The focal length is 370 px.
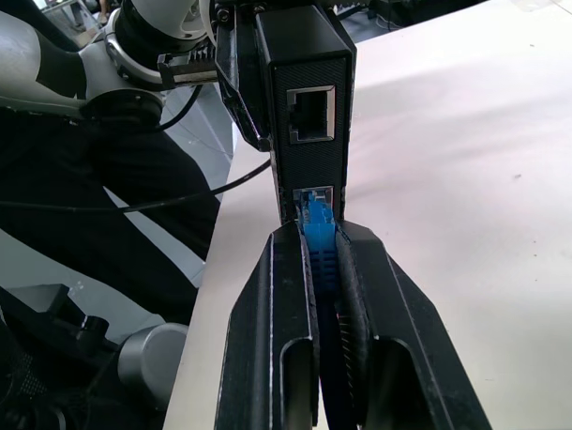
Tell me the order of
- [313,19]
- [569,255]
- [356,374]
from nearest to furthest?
[356,374] < [313,19] < [569,255]

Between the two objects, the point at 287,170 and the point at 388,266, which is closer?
the point at 388,266

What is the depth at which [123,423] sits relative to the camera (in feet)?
1.121

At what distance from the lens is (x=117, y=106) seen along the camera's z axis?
0.283m

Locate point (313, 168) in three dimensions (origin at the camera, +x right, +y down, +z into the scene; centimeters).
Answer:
(0.7, -1.2, 9.9)

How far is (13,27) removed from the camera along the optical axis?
0.246 meters

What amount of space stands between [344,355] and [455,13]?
552mm

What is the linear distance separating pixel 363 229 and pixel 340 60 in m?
0.039

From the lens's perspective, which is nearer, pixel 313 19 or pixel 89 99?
pixel 313 19

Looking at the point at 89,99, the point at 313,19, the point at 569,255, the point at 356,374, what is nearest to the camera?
the point at 356,374

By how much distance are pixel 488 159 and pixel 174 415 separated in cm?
28.2

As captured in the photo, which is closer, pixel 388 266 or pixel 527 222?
pixel 388 266

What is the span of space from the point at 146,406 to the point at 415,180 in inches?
13.40

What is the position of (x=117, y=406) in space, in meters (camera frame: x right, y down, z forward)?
(-0.160, 0.182, 0.348)

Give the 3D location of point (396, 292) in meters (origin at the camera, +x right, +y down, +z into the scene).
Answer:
(0.020, 0.014, 0.066)

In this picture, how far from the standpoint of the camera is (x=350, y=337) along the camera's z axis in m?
0.068

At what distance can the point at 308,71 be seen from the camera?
85 millimetres

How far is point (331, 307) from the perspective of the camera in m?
0.080

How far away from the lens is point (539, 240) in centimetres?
21.4

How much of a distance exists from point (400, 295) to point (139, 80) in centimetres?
27.1

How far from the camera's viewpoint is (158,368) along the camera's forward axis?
38.8cm

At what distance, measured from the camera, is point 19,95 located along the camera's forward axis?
0.825 ft

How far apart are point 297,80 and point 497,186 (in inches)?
8.74
